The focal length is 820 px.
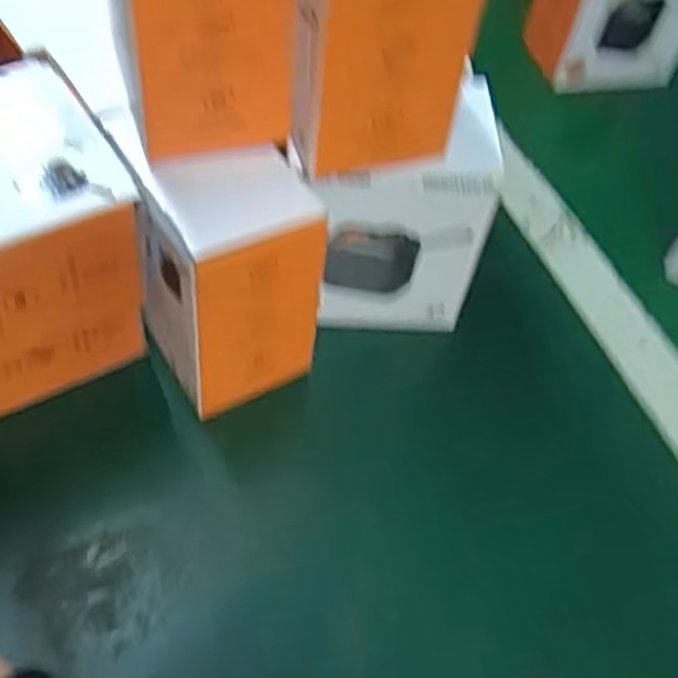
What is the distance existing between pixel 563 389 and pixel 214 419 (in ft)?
0.59

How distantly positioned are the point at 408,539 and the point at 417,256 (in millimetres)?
135

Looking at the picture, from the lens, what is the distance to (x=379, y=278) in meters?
0.42

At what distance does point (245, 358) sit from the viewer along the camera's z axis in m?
0.38

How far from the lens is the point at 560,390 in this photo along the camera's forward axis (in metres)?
0.43

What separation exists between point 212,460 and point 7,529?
12.2 centimetres

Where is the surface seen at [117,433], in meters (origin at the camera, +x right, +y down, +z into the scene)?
(-0.115, 0.049, 0.423)

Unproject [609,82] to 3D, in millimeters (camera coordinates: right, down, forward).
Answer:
(206, -196, 628)

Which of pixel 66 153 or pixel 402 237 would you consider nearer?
pixel 66 153

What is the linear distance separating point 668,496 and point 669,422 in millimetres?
44

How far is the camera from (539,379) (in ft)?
1.42

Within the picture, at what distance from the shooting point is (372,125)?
33.9cm

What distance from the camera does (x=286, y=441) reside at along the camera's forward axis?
0.41 m

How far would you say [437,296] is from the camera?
435 mm

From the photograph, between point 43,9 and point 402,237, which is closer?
point 402,237

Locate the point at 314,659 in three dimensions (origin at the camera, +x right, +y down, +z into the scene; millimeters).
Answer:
(-11, 134, 349)

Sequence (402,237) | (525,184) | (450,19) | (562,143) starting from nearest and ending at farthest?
(450,19), (402,237), (525,184), (562,143)

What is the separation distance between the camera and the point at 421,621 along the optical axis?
1.190 feet

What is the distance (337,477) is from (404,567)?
53 mm

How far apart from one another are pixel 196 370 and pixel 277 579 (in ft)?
0.33

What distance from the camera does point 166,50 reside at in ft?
1.03

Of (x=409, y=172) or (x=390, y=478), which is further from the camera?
(x=390, y=478)

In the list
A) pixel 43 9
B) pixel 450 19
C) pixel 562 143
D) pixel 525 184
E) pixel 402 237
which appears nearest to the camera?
pixel 450 19
